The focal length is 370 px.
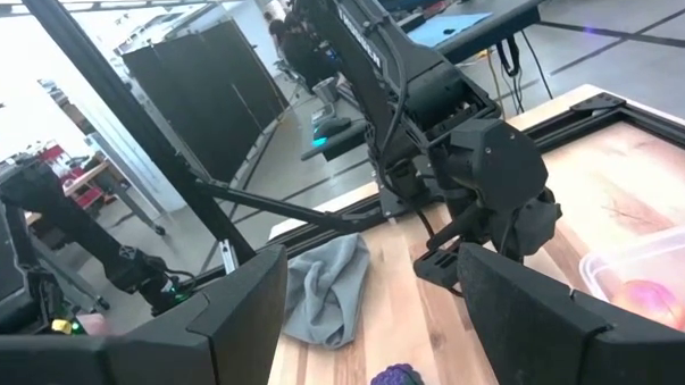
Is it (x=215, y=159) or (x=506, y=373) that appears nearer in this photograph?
(x=506, y=373)

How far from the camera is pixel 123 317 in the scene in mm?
2942

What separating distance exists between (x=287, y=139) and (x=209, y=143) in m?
1.14

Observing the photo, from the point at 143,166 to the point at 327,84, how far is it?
3525mm

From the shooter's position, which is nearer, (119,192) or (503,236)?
(503,236)

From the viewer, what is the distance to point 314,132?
44.86 inches

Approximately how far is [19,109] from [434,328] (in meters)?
4.89

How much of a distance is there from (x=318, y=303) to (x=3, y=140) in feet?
15.72

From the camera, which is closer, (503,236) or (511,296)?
(511,296)

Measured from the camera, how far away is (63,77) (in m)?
3.69

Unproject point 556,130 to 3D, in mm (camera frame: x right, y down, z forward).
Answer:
(388, -113, 670)

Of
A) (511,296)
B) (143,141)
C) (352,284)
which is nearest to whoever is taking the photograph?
(511,296)

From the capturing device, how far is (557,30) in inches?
141.41

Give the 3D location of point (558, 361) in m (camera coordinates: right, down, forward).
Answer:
(0.038, 0.030, 0.065)

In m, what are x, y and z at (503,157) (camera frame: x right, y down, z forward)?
(0.133, -0.029, 0.306)

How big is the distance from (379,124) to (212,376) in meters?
0.57

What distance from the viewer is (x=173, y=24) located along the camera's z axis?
15.403 ft

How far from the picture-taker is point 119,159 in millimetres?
4088

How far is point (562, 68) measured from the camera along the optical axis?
2.87 metres

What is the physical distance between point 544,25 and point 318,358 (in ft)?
14.56

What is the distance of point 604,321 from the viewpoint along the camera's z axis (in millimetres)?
61

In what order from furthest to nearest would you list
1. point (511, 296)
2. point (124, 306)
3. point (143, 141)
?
point (124, 306) > point (143, 141) > point (511, 296)

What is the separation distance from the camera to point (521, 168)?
310 mm
